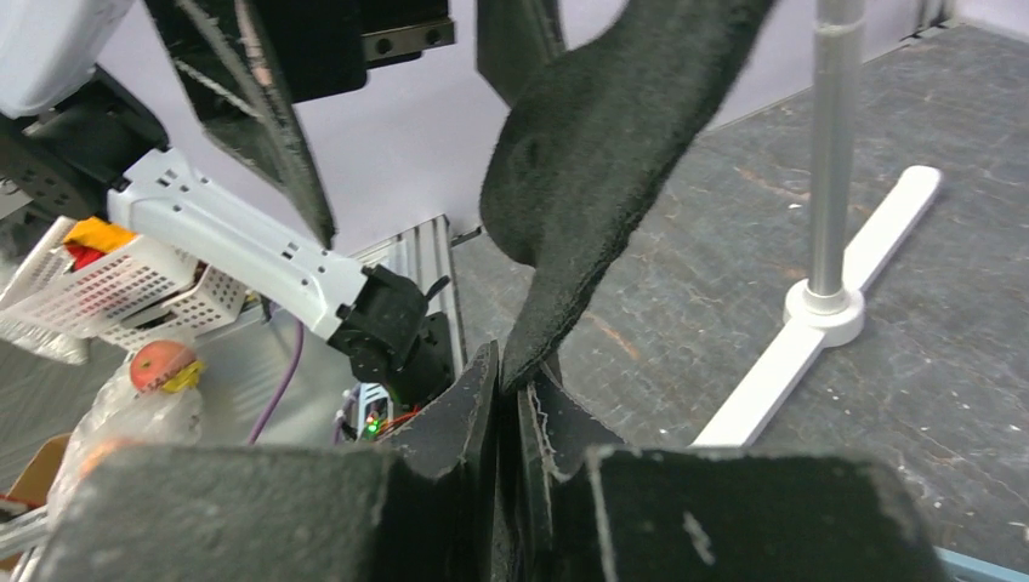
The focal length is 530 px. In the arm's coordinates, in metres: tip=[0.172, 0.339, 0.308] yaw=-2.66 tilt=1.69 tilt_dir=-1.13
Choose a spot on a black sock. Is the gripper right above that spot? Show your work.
Black sock: at (608, 159)
Where the gripper would land: below the picture
Offset right in the picture ≈ 0.041 m
Offset up in the picture ≈ -0.011 m, ignoring height (the point only appears above the landing spot because of the viewpoint)
Picture right, in the arm's axes = (cos(yaw), sin(yaw)) = (cos(-2.66), sin(-2.66)) = (-0.886, -0.463)
Picture up, in the arm's axes = (-sin(yaw), cos(yaw)) = (0.463, -0.886)
Move = offset right · picture right + offset up · picture up = 0.041 · (-0.886, -0.463) + (-0.011) · (0.463, -0.886) = (-0.041, -0.009) m
New position = tip + move = (0.172, 0.339) + (-0.041, -0.009) = (0.131, 0.330) m
Distance to move = √((-0.041)² + (-0.009)²) = 0.042 m
Lined up (within 0.02 m)? 0.042 ≥ 0.02, so no
